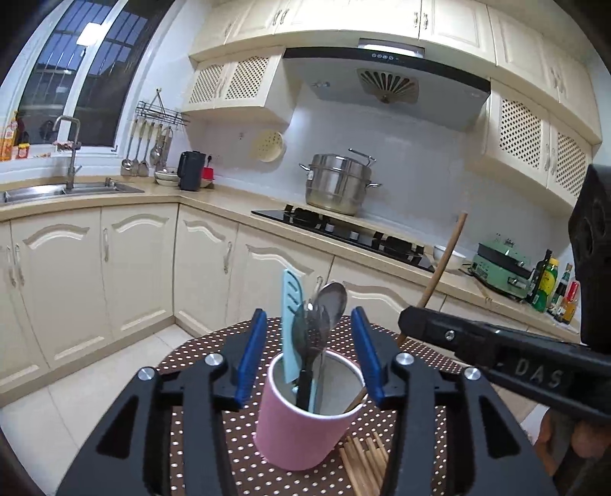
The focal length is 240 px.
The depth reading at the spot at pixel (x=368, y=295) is 75.1 centimetres.
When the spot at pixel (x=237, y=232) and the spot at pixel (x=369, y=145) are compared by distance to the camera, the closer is the spot at pixel (x=237, y=232).
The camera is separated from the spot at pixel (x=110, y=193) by 70.9 centimetres.
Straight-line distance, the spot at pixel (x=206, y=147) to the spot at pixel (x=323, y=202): 120.1 centimetres.
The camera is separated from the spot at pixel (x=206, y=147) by 156.0 centimetres.
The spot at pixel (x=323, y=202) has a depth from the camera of 96.5 centimetres.
